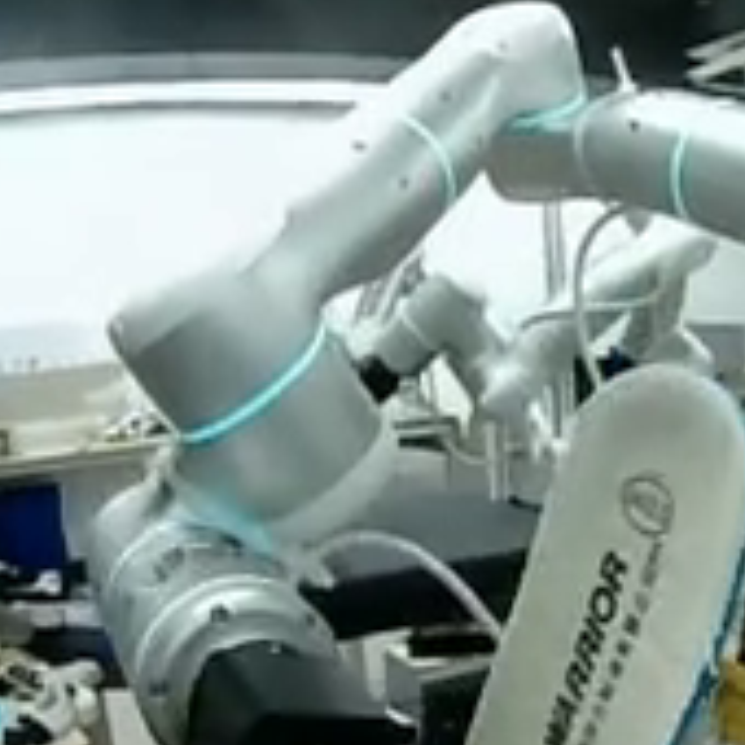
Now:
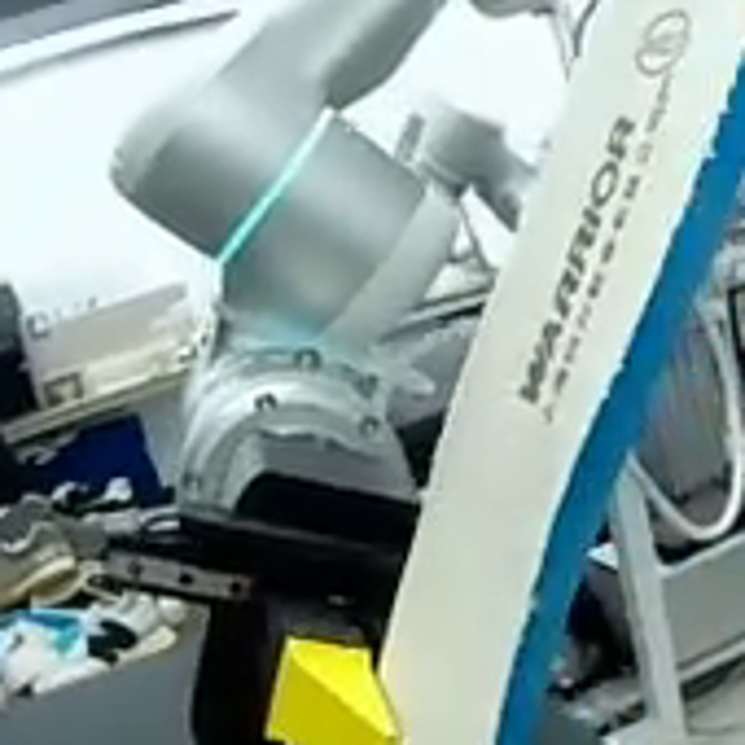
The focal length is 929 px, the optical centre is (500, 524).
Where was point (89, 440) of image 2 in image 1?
[7, 500]
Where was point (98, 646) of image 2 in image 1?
[13, 739]
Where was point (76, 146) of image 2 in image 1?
[50, 205]
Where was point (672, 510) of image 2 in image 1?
hidden
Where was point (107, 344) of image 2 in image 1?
[40, 407]
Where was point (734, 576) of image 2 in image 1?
out of view
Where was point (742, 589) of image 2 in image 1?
out of view
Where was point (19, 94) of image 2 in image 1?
[4, 138]
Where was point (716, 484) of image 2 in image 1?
hidden
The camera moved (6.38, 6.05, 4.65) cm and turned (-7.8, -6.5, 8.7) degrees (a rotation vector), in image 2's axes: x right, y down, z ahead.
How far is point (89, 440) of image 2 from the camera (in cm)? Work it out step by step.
Same point in image 1: (7, 500)
Lens distortion: too large to triangulate
Depth by eye ≈ 407.1 cm
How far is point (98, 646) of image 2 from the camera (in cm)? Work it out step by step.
Same point in image 1: (13, 739)
Lens distortion: too large to triangulate
Depth by eye ≈ 126.1 cm
